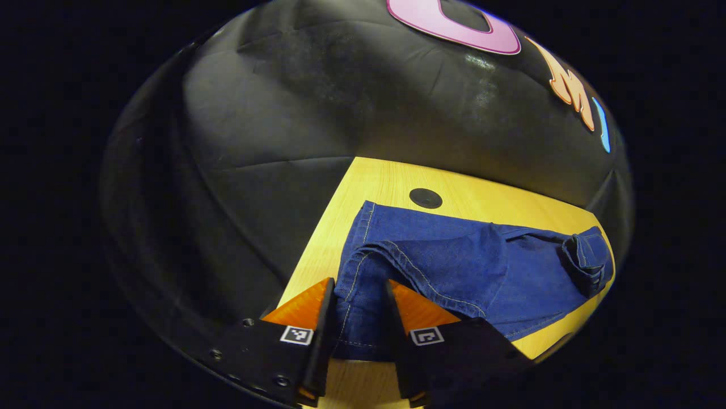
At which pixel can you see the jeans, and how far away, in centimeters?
[454,267], 15.5 centimeters

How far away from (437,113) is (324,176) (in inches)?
10.87

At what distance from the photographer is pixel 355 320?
0.379 ft

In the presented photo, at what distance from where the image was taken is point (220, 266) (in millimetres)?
393

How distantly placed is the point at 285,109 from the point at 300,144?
89mm

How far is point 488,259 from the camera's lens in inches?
6.37

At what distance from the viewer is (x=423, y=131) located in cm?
31.5

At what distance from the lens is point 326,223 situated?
0.225m

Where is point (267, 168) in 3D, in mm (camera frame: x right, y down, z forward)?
(-207, -100, 347)

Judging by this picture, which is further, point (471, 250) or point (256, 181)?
point (256, 181)

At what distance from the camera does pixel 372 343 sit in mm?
97

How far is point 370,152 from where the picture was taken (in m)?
0.374

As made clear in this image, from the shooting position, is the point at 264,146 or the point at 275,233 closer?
the point at 264,146

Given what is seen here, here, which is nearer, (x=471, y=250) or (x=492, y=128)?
(x=471, y=250)

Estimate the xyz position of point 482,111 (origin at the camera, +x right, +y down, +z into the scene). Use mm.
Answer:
(235, -217, 250)

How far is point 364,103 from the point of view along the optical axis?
287 millimetres

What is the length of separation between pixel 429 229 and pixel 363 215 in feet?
0.277

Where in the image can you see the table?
(391, 182)

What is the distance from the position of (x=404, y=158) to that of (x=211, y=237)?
55.4 centimetres
